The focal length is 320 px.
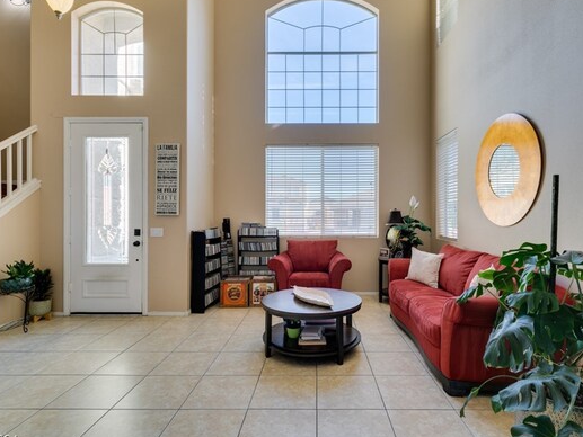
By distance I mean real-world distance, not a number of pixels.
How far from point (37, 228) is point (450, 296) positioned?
5.09 metres

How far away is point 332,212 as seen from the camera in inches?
207

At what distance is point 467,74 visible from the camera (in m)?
3.77

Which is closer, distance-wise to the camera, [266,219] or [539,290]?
[539,290]

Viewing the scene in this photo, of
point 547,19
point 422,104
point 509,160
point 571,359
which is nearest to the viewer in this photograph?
point 571,359

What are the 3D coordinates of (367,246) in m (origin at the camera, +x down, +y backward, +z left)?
(0.46, -5.15, -1.27)

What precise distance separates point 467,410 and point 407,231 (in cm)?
272

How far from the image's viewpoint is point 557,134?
2320mm

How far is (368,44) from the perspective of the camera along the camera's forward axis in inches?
205

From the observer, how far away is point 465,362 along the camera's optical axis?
2.24 m

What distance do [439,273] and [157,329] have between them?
132 inches

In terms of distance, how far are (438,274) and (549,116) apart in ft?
6.40

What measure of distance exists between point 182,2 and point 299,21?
1.97m

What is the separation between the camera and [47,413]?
89.6 inches

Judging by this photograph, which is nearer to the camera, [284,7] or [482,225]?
[482,225]

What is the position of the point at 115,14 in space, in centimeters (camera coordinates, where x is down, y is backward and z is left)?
(-286, -457, 243)

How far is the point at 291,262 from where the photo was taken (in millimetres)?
4763

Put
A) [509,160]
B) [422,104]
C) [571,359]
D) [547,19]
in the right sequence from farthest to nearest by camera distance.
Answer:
[422,104] → [509,160] → [547,19] → [571,359]

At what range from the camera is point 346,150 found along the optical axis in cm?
520

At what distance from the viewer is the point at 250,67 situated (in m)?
5.25

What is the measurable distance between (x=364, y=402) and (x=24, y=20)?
7076mm

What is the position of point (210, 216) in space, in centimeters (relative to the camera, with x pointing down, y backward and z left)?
(-3, -517, 128)

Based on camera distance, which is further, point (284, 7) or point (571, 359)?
point (284, 7)
